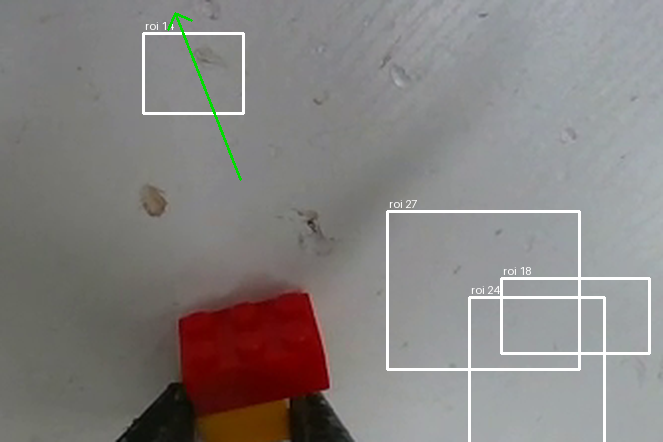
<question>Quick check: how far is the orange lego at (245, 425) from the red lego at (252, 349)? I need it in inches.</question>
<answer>0.6 inches.</answer>
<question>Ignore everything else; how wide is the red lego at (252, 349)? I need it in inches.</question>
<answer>0.9 inches.</answer>
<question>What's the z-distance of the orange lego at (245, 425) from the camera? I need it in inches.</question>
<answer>5.3 inches.</answer>
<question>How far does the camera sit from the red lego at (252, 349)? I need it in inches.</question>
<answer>5.1 inches.</answer>
